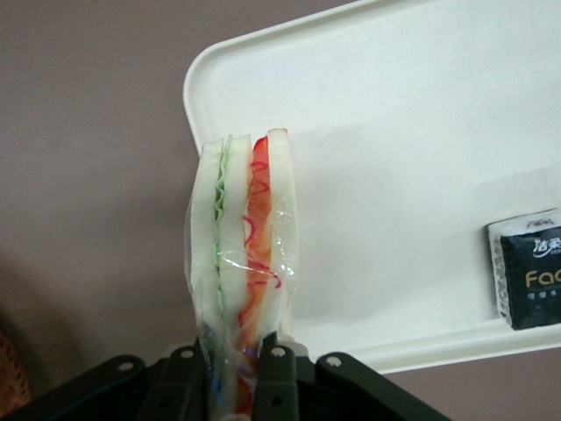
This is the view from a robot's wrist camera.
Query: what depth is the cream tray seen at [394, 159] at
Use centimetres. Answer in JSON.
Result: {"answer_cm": 24.0}
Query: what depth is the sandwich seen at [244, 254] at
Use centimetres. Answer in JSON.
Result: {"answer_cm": 15.0}
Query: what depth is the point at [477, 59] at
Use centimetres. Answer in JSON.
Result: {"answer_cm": 21.9}
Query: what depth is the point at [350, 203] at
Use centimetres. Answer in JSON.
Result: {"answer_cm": 25.1}
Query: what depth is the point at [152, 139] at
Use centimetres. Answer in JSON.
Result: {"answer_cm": 25.2}
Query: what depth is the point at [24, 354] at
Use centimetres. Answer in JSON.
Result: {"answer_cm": 31.1}
